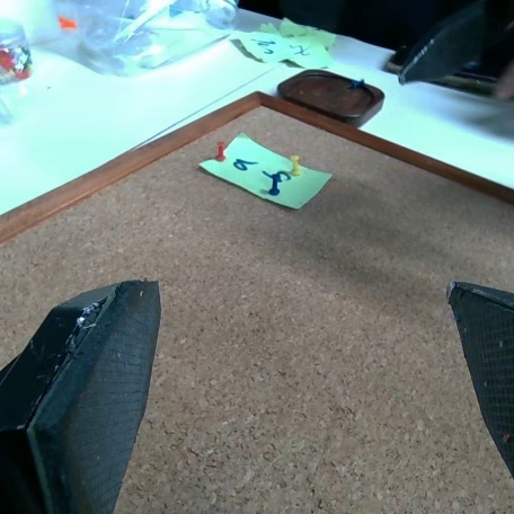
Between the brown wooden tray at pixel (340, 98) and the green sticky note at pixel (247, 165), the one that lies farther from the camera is the brown wooden tray.
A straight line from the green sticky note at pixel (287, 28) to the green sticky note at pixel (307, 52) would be 2.7 inches long.
